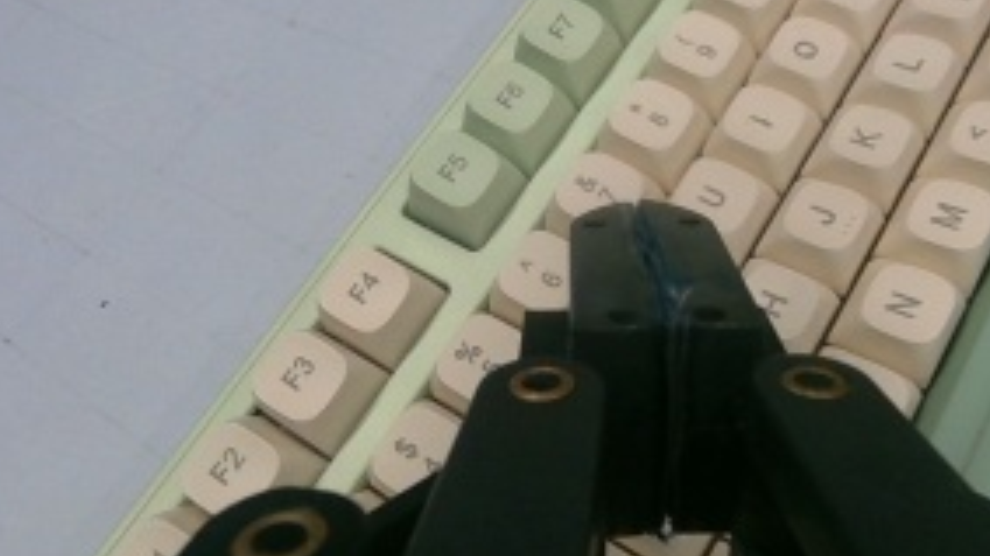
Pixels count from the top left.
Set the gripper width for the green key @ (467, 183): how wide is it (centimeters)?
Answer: I'd say 1.9 centimeters.
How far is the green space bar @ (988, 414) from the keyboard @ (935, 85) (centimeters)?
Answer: They're about 6.3 centimeters apart.
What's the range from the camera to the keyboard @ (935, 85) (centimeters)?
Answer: It's roughly 14.1 centimeters from the lens.
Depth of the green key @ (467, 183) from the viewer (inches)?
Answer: That's 5.7 inches.
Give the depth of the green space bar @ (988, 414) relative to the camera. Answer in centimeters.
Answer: I'd estimate 11.7 centimeters.
